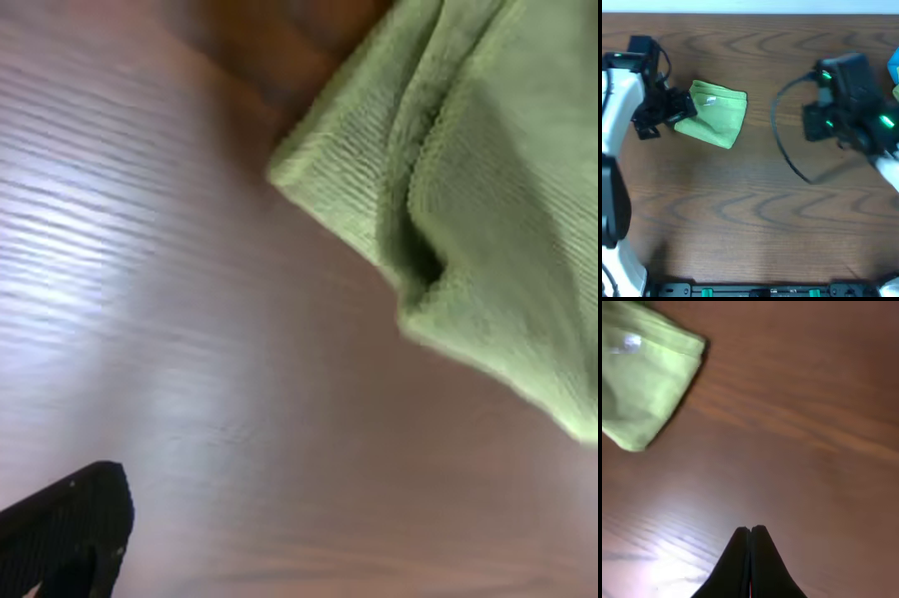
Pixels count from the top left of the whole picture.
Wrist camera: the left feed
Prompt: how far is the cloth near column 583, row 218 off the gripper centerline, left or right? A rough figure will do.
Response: 7 cm to the right

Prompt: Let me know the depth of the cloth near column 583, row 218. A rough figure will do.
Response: approx. 16 cm

